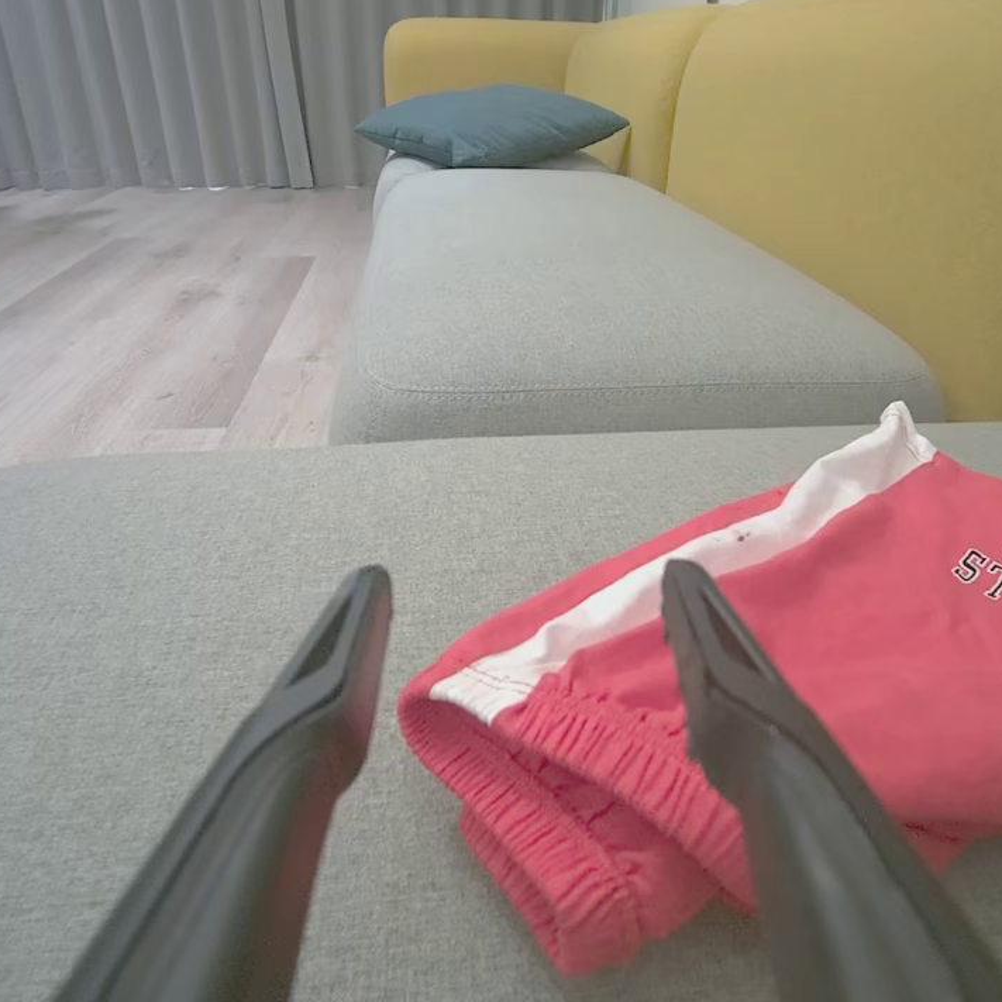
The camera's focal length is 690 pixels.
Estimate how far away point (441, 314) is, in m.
0.640
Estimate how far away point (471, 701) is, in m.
0.172
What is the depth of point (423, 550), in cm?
30.1
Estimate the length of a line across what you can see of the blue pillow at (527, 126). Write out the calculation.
Actual span ~ 64.7 cm
Edges: (358, 126), (626, 126)
Span in pixels = 626 - 358 = 268 px
